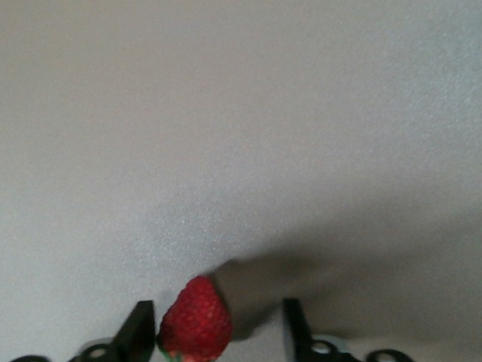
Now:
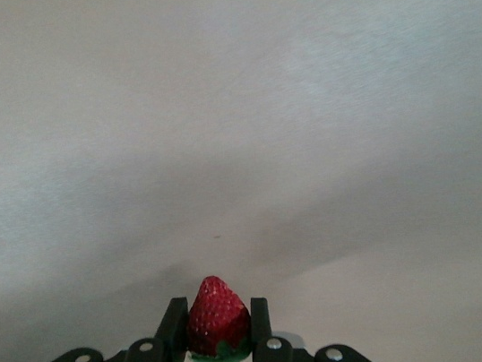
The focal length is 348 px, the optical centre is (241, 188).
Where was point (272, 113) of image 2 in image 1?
out of view
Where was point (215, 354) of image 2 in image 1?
moved
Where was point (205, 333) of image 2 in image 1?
moved
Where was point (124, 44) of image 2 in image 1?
out of view
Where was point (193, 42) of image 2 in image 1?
out of view
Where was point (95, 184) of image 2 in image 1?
[426, 45]
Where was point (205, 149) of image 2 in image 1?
out of view
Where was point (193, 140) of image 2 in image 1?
out of view
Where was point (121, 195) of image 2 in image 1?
[478, 55]
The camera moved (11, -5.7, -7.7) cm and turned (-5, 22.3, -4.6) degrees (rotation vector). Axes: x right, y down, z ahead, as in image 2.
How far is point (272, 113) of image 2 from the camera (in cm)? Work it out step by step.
Match in image 1: out of view, so can't triangulate
Estimated depth: about 20.8 cm
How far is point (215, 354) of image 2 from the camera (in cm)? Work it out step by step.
Match in image 1: it moved, so can't triangulate
Estimated depth: about 13.9 cm
